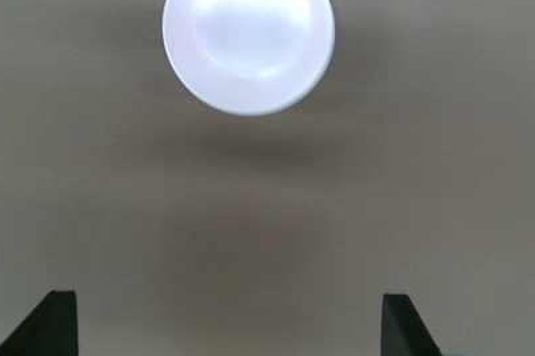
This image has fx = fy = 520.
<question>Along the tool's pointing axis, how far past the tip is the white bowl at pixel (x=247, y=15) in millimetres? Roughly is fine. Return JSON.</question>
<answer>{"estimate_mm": 244}</answer>
